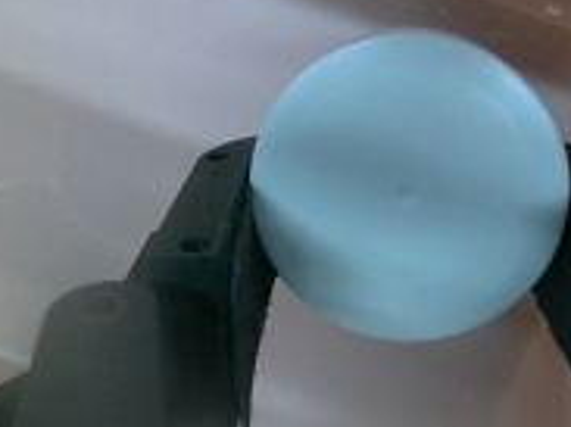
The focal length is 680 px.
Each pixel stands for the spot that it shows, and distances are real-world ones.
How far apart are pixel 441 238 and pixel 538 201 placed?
1.3 cm

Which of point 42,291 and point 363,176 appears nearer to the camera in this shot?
point 363,176

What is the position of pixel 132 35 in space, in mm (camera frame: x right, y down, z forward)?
(-40, -48, 181)

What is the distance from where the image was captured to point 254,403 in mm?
205

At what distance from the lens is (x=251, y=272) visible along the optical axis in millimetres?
88

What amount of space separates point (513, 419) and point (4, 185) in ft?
0.523

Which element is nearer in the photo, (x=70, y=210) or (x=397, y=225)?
(x=397, y=225)

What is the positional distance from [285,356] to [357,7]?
0.328 feet

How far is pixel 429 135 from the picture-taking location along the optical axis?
0.082 meters

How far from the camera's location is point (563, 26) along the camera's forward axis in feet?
0.530

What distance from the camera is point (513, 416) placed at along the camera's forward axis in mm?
195

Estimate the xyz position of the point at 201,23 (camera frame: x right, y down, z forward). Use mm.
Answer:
(-22, -50, 177)

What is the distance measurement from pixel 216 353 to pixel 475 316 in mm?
32

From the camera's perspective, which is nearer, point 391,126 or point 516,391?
point 391,126

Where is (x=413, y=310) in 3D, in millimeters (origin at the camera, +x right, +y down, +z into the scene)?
(16, 12, 85)

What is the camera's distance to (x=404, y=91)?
3.20 inches

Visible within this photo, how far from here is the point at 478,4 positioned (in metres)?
0.164

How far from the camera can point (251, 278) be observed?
87 mm

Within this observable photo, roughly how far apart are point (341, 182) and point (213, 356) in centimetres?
2.5

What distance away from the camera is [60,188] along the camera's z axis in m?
0.197

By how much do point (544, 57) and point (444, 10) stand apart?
0.028 m
